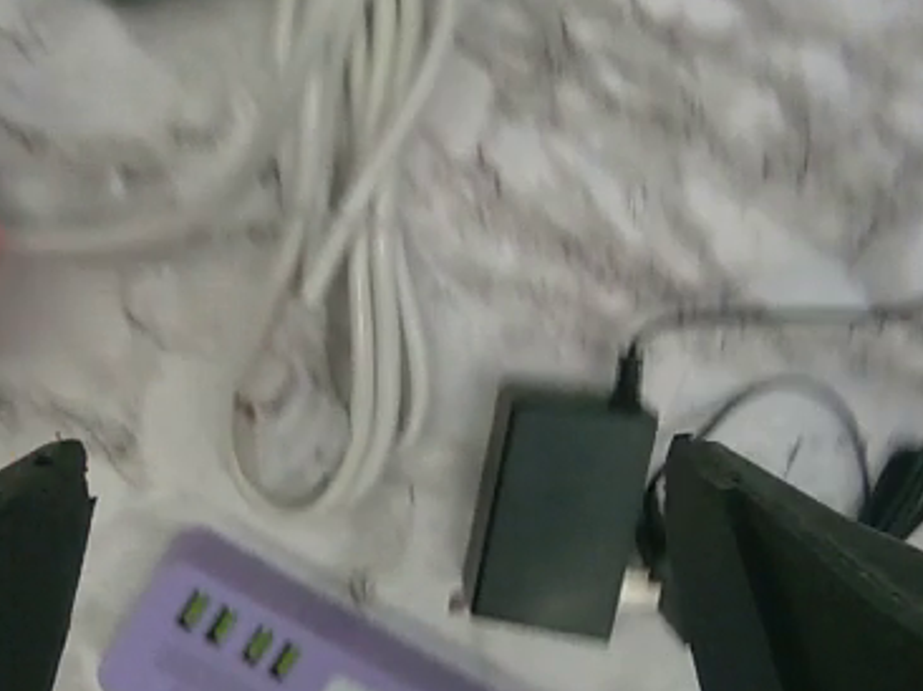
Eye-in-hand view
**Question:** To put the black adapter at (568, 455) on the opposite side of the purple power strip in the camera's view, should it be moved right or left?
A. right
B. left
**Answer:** B

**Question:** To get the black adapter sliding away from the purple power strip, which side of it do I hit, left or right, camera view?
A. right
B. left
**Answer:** B

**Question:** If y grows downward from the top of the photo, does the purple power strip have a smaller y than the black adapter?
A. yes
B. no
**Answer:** B

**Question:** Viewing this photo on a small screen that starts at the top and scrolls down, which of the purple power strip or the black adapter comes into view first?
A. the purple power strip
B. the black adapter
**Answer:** B

